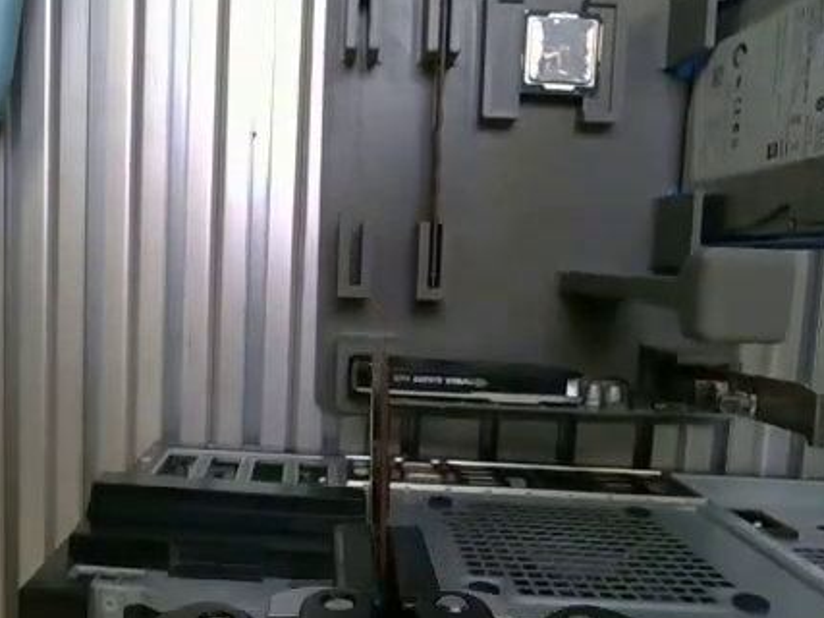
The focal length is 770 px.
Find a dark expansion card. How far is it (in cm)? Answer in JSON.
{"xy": [477, 383], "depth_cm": 30.0}
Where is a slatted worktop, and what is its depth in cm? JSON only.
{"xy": [170, 255], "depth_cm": 37.1}
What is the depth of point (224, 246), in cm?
37.1
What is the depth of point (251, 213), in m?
0.370
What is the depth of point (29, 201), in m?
0.368
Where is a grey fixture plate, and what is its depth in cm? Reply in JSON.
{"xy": [477, 197], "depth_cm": 36.2}
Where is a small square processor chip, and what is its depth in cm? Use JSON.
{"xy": [564, 53], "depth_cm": 34.5}
